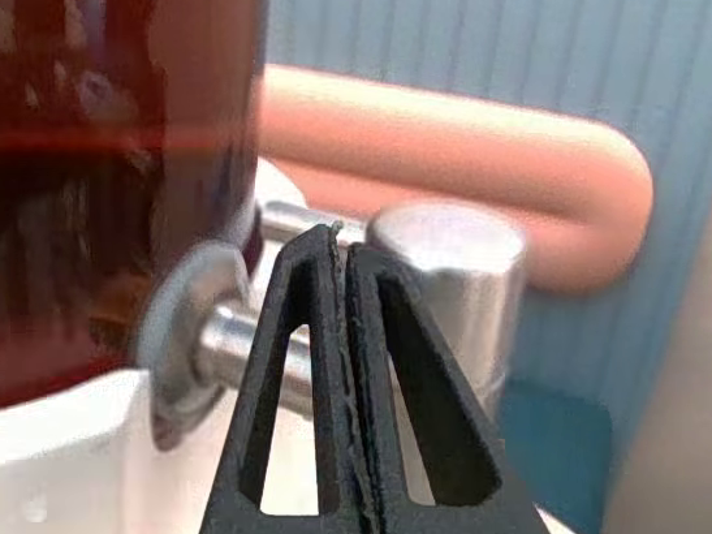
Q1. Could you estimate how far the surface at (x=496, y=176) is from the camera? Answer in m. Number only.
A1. 1.092

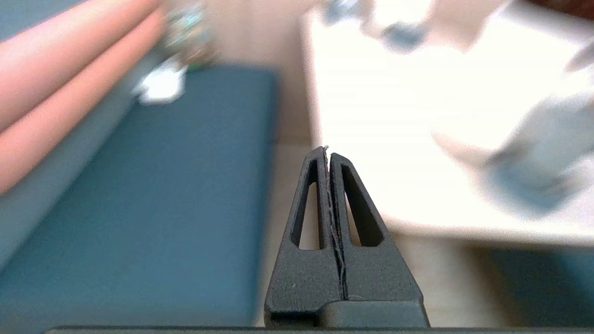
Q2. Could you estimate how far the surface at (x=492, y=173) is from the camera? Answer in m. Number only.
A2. 0.510

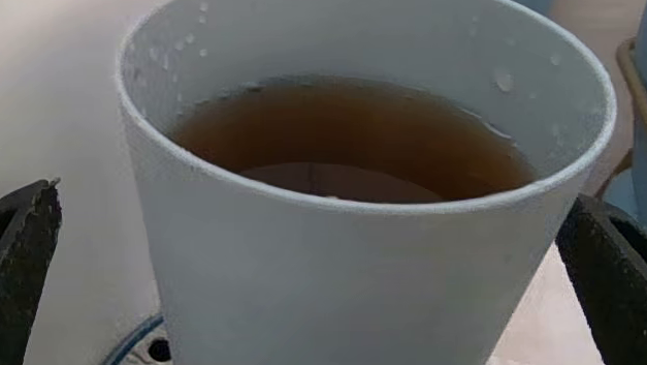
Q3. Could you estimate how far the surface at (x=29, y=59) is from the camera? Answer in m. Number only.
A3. 0.115

